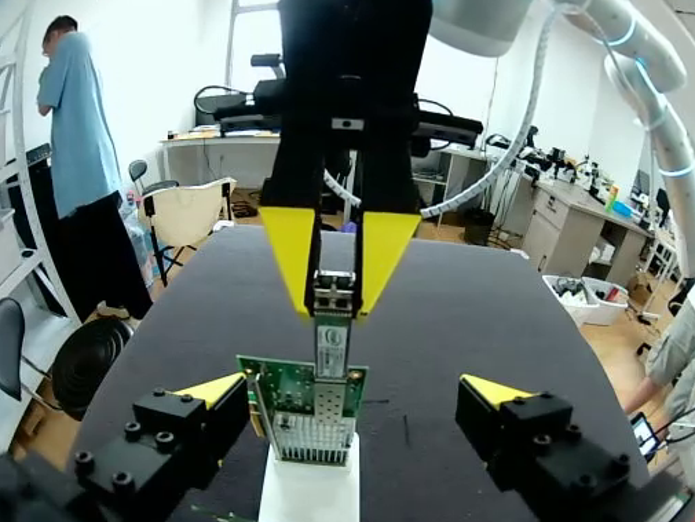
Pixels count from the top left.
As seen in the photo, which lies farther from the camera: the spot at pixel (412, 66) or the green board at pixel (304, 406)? the green board at pixel (304, 406)
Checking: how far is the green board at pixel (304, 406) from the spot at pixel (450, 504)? around 17.3 cm
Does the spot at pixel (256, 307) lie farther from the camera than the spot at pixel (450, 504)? yes
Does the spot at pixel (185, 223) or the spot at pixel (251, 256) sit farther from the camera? the spot at pixel (185, 223)
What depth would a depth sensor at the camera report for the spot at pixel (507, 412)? around 6.7 cm
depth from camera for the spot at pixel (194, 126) around 260.9 cm
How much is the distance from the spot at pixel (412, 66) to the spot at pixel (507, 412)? around 14.7 cm
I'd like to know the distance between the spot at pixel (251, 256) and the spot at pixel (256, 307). around 13.4 cm
